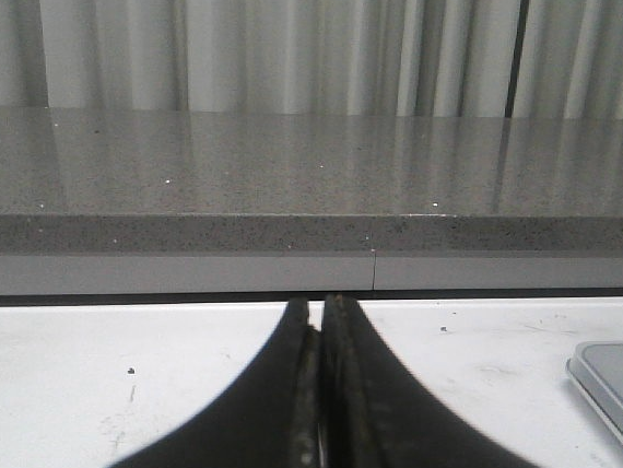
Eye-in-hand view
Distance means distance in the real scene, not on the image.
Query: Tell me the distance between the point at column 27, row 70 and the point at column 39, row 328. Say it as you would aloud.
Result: Seventy-seven centimetres
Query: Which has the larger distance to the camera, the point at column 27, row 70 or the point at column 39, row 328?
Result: The point at column 27, row 70
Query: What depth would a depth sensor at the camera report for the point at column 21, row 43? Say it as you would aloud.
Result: One hundred five centimetres
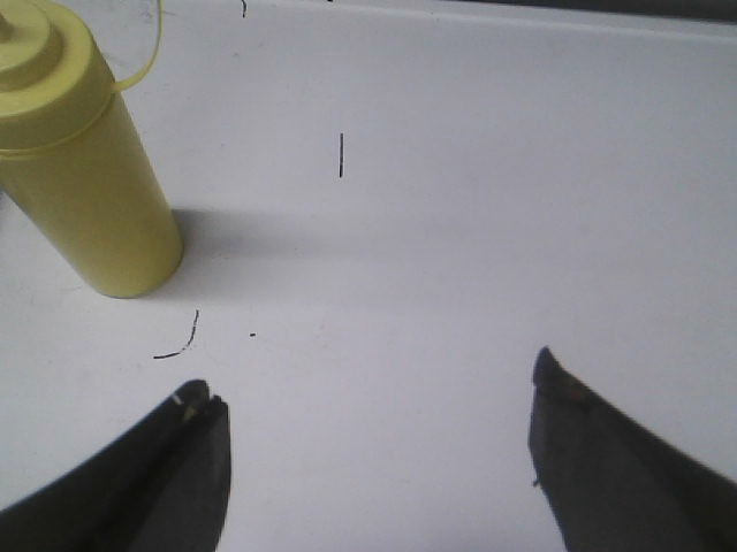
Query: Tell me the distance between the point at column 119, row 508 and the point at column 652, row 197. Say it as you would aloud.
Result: Forty-two centimetres
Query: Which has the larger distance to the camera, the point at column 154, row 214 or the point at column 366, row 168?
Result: The point at column 366, row 168
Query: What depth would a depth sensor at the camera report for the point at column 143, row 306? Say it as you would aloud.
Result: Thirty-four centimetres
